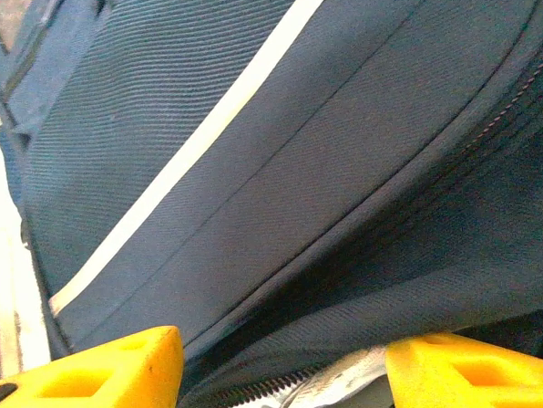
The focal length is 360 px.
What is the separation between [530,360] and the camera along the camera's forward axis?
0.220 ft

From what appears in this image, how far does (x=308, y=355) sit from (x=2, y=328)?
1.113ft

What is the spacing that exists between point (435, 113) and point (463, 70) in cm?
1.0

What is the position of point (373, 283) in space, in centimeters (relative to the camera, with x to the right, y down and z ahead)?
(2.8, 2.1, 9.5)

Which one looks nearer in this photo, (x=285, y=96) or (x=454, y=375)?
(x=454, y=375)

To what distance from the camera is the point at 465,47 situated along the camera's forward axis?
76 millimetres

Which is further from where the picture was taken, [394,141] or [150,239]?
[150,239]

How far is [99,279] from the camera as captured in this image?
0.147 meters

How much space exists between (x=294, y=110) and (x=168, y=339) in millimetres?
67

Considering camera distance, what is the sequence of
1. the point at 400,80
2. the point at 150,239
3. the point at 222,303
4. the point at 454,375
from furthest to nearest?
1. the point at 150,239
2. the point at 222,303
3. the point at 400,80
4. the point at 454,375

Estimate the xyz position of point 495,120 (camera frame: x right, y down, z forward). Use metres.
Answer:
(0.048, -0.018, 0.075)

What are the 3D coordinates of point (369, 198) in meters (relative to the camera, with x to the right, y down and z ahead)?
(0.024, -0.001, 0.086)

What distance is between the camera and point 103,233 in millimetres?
147

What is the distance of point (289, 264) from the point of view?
0.098 meters

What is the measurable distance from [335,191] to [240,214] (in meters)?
0.032

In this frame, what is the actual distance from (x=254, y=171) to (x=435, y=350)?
0.212 ft

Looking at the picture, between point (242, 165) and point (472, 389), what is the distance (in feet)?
0.254

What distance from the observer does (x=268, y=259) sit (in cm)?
10.1

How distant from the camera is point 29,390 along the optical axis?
6.2 centimetres

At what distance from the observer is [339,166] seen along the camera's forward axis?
0.090m

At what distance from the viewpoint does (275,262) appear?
10.0 centimetres

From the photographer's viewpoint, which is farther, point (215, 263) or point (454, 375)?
point (215, 263)

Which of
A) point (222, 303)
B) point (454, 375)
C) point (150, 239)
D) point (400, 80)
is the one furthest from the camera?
point (150, 239)
